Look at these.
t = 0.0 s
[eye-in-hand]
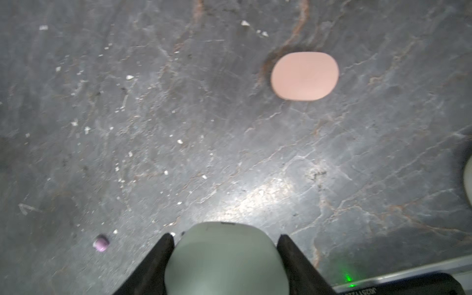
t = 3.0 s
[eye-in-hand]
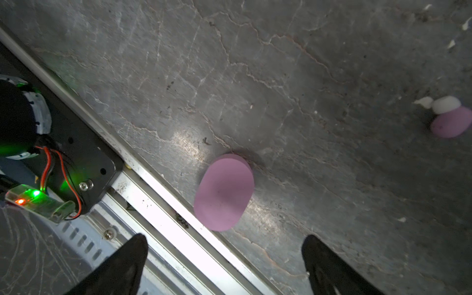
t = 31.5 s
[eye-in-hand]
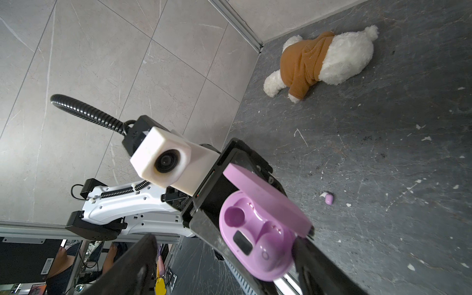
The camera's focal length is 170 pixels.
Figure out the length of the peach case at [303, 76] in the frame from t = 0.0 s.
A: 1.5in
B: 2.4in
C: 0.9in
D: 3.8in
B: 2.4in
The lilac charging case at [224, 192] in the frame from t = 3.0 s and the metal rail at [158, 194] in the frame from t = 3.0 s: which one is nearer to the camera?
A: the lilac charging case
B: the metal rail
A: the lilac charging case
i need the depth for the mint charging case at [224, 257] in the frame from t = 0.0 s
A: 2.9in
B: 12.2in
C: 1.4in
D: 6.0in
A: 2.9in
